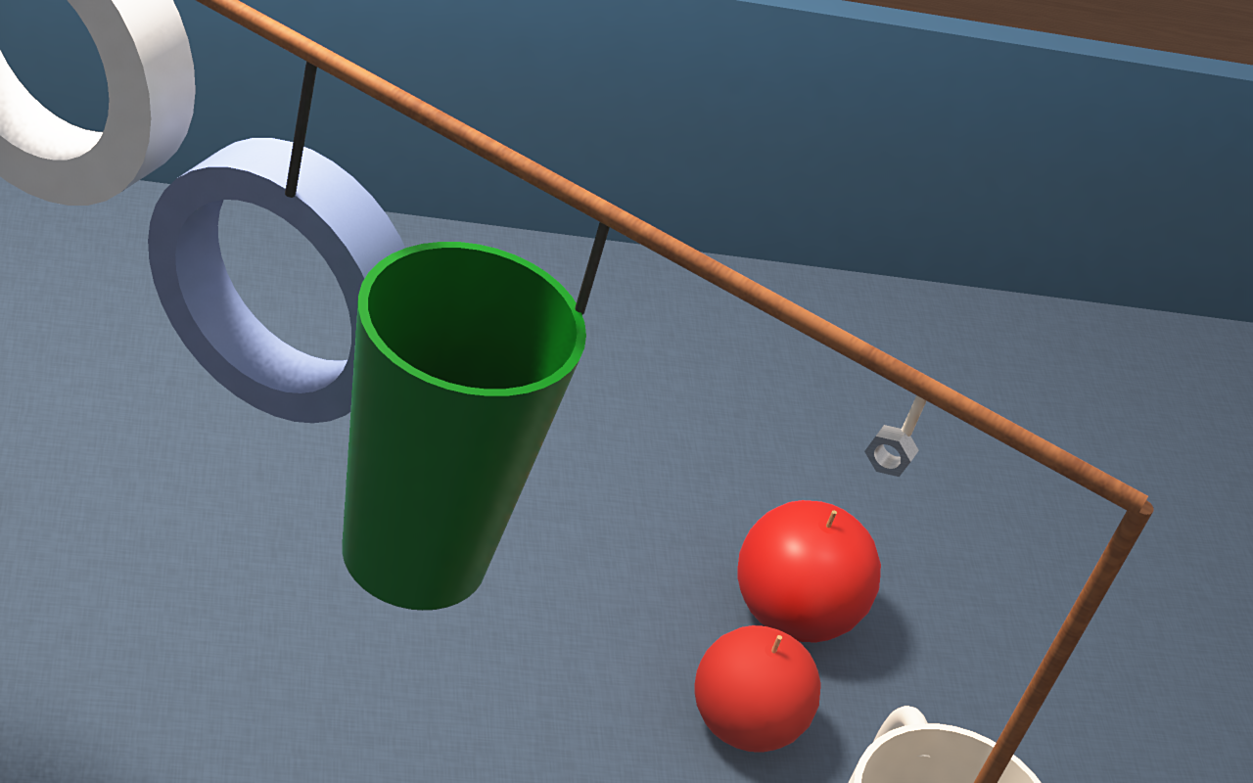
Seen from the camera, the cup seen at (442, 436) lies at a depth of 2 ft.
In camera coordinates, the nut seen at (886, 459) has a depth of 2 ft.
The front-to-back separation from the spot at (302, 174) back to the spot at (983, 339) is 2 ft.
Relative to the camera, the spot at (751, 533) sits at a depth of 4 ft.
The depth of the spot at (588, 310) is 4 ft.
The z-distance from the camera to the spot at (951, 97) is 5 ft.
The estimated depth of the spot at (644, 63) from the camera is 4 ft.
